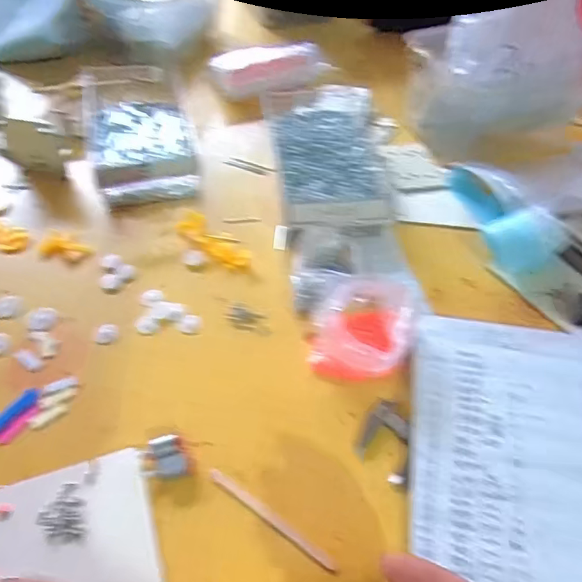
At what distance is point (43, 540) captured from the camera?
0.380 meters

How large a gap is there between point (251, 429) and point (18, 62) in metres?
0.745

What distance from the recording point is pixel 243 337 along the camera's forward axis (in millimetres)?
511

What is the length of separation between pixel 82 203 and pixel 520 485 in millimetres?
576

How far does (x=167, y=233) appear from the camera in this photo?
0.619 metres

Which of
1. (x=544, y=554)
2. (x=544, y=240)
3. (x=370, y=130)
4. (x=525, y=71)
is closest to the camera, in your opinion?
(x=544, y=554)

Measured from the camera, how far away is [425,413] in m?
0.441

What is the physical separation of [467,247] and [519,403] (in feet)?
0.652

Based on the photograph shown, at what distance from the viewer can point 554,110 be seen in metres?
0.680

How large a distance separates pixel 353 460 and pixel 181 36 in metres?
0.706

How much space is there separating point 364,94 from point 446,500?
0.601 metres

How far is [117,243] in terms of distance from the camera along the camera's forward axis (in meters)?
0.623

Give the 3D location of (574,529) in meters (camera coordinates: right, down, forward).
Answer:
(0.221, 0.186, 0.393)

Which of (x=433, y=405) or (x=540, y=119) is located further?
(x=540, y=119)

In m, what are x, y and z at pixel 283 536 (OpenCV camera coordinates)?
(-0.006, 0.189, 0.390)

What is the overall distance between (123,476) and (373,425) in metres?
0.214

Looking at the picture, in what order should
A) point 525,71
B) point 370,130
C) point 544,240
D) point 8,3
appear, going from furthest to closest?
point 8,3 > point 370,130 > point 525,71 > point 544,240

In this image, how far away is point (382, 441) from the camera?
438mm

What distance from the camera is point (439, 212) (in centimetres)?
61.5

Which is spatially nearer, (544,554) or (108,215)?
(544,554)

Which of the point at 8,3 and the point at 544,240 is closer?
the point at 544,240

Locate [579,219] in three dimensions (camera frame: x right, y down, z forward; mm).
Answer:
(317, -78, 556)

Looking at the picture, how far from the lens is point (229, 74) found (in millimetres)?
773
